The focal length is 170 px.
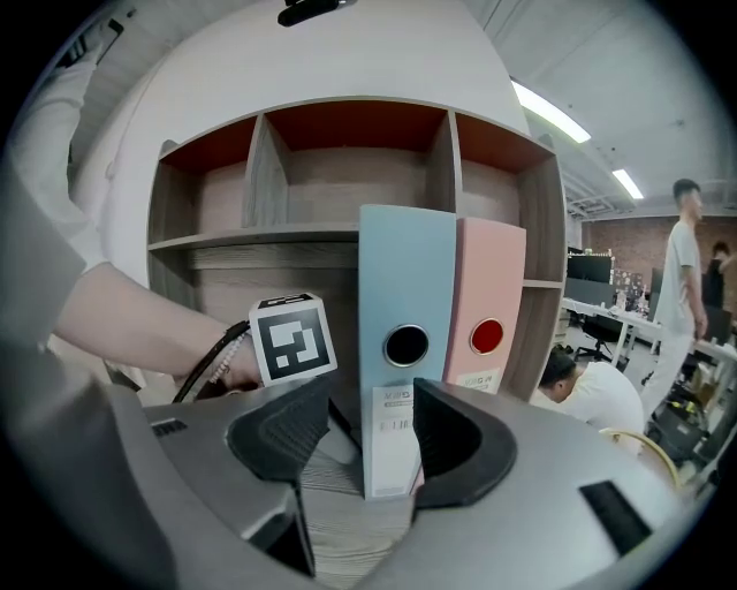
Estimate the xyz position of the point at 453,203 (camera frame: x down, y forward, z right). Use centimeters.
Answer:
(-13.3, 22.2, 12.1)

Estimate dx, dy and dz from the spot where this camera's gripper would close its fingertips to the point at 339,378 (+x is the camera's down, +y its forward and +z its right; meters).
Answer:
(0.154, 0.295, -0.069)

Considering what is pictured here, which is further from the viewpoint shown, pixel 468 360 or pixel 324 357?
pixel 324 357

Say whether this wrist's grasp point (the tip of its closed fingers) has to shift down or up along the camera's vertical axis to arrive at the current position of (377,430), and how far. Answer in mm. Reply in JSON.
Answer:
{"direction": "down", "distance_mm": 57}

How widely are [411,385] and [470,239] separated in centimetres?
10.7

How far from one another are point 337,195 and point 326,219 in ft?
0.19

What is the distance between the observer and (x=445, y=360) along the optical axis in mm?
116

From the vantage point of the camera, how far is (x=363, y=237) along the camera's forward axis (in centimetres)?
9.7

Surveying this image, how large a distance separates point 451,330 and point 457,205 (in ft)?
0.64

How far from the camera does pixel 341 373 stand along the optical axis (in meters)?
0.40

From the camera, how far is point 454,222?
0.10m

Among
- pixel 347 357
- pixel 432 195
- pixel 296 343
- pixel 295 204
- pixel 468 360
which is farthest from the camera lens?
pixel 347 357

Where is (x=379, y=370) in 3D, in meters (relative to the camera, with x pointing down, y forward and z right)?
(0.051, 0.111, 0.006)

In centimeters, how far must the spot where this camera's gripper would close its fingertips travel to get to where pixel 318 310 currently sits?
6.8

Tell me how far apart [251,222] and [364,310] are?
9.71 inches

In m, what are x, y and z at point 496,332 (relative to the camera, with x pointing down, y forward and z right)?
(0.028, 0.111, 0.094)

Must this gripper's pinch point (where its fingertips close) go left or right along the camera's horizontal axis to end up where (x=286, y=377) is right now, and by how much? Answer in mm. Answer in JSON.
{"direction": "left", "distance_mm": 60}

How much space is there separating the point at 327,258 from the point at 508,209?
1.459ft

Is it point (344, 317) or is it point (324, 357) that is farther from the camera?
point (344, 317)

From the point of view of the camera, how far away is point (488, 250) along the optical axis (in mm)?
101

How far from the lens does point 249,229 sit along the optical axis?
21.3 centimetres

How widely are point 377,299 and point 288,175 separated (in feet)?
1.25

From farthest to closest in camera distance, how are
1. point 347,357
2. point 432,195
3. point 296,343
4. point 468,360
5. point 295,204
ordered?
point 347,357, point 295,204, point 432,195, point 296,343, point 468,360

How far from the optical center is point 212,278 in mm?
353

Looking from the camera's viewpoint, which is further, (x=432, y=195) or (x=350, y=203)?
(x=350, y=203)

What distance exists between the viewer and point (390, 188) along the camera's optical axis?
33.1cm

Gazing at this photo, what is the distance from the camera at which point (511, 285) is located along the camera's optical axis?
10.6 centimetres
